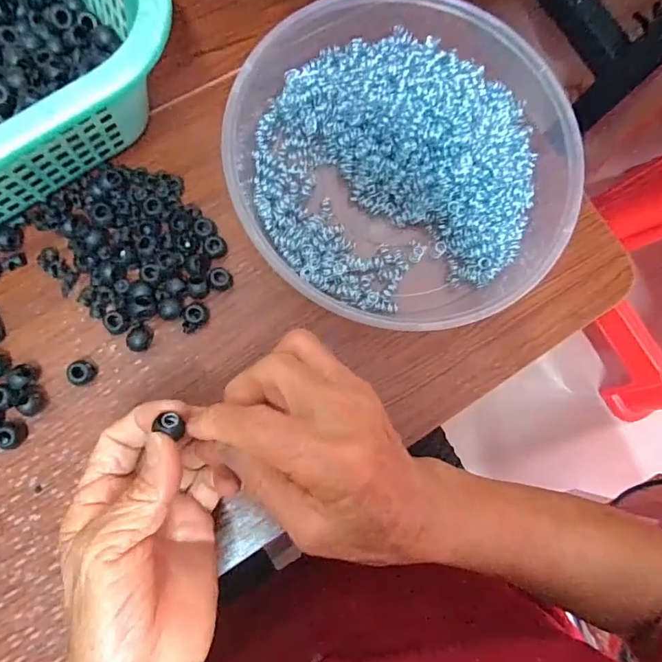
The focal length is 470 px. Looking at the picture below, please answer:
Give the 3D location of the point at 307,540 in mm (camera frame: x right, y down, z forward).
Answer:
(-10, 91, 205)

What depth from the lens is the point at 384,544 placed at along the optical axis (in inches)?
8.18

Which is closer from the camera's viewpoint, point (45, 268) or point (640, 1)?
point (45, 268)

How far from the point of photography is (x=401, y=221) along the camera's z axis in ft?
1.07

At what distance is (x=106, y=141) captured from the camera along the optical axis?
28.9 centimetres

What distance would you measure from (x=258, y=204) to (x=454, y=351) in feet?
0.54

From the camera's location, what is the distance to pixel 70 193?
307 mm

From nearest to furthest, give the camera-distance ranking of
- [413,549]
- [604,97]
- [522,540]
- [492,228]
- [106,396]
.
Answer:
[413,549] → [522,540] → [106,396] → [492,228] → [604,97]

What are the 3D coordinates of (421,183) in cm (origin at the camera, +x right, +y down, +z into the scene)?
(6.0, -9.9, 31.9)

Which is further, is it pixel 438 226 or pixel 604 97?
pixel 604 97

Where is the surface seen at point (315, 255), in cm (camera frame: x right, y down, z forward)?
(-1.0, -4.9, 30.6)

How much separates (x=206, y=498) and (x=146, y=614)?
72mm

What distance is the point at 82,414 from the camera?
28.8 cm

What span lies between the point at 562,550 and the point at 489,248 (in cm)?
18.5

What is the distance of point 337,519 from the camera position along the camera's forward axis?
200mm

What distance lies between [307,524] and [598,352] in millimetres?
887

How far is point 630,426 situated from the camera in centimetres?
93.2

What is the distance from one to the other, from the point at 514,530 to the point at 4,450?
0.29 meters

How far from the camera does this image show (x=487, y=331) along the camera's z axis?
12.96 inches

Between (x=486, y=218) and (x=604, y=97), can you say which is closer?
(x=486, y=218)

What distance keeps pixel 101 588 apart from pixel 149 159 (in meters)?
0.26

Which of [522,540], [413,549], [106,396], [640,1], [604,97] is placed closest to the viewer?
[413,549]

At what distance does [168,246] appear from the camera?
1.001 ft
